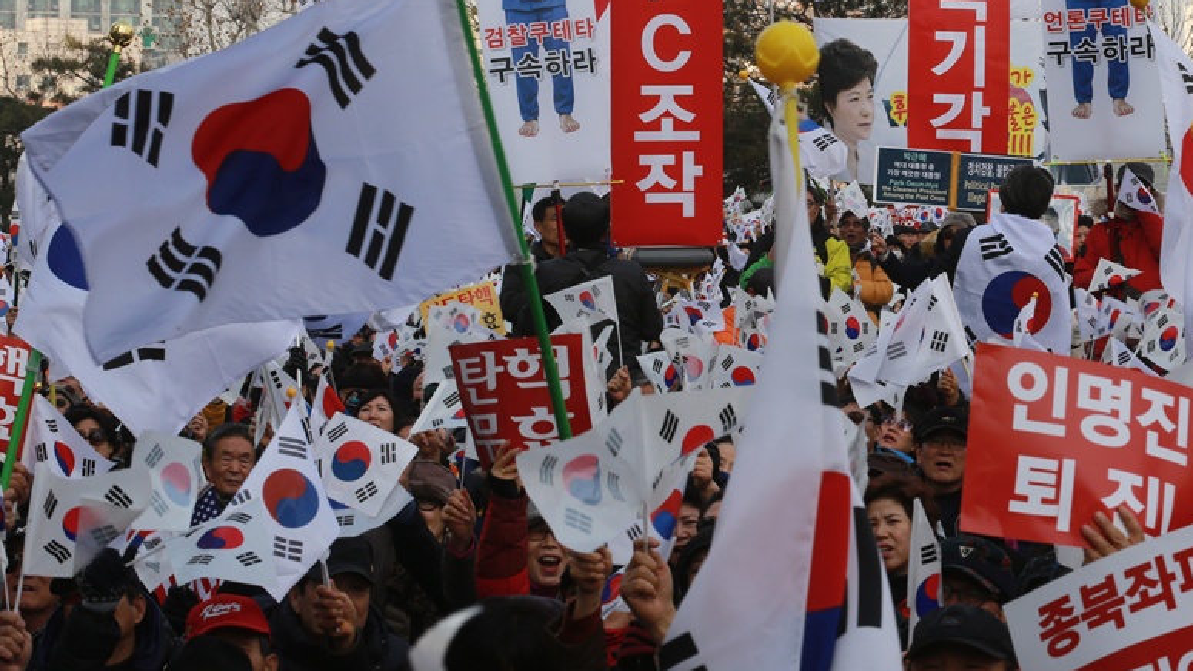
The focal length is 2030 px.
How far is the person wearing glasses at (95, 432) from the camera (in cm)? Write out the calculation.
Endpoints: (69, 409), (117, 456)
Actual size ~ 30.7 cm
Size in pixels = sqrt((117 - 69)**2 + (456 - 409)**2) = 67 px
Distance from the camera = focal length * actual size / size in pixels = 2030 * 30.7 / 67 = 930.2 cm
